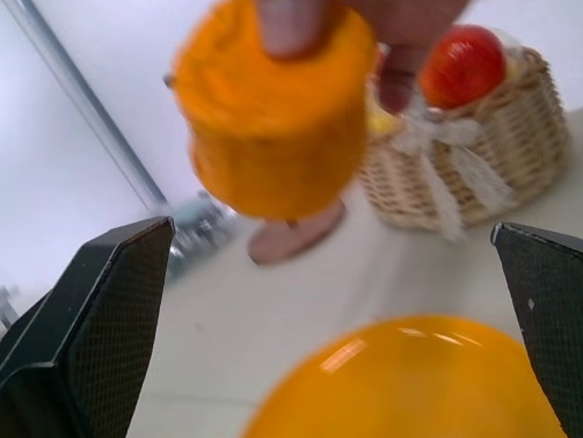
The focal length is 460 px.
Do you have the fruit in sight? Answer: yes
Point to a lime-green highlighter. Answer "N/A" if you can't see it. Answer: N/A
